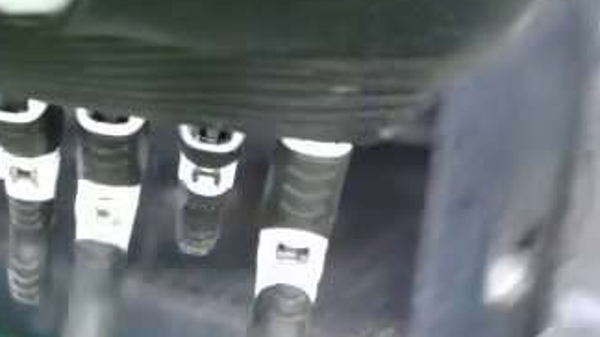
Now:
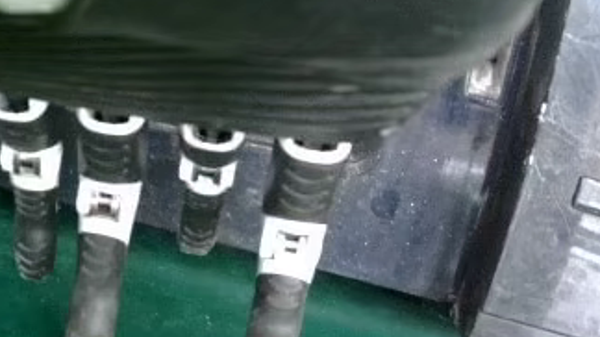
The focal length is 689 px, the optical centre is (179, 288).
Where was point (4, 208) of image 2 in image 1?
out of view
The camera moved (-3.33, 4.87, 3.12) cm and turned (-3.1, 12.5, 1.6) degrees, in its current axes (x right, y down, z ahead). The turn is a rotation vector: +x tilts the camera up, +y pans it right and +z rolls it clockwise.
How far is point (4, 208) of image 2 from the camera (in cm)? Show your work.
Match in image 1: out of view, so can't triangulate
Depth by eye ≈ 24.3 cm
